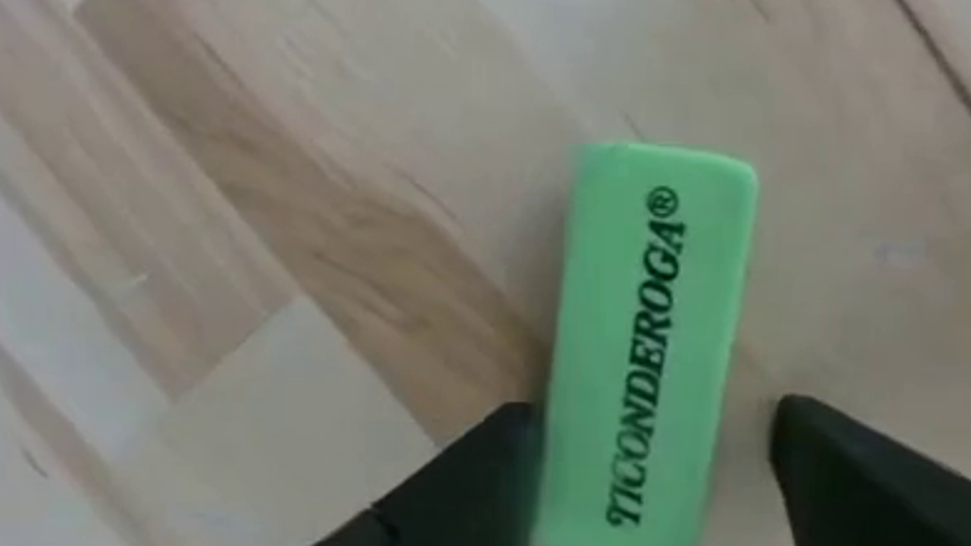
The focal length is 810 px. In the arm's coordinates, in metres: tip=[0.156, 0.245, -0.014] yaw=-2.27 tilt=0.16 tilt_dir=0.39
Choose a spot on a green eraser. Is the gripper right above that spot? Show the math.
Green eraser: at (666, 199)
Spot straight below the gripper: (675, 445)
Gap right in the picture ~ -0.002 m
Gap up in the picture ~ 0.034 m
Picture right, in the arm's axes = (cos(yaw), sin(yaw)) = (cos(-2.27), sin(-2.27)) = (-0.644, -0.765)
Picture up, in the arm's axes = (-sin(yaw), cos(yaw)) = (0.765, -0.644)
Move = gap right * picture right + gap up * picture up = -0.002 * (-0.644, -0.765) + 0.034 * (0.765, -0.644) = (0.027, -0.020) m
New position = tip + move = (0.156, 0.245) + (0.027, -0.020) = (0.183, 0.225) m
Length of the move = sqrt(0.027**2 + (-0.020)**2) = 0.034 m
Lined up (within 0.02 m)? 0.034 >= 0.02, so no
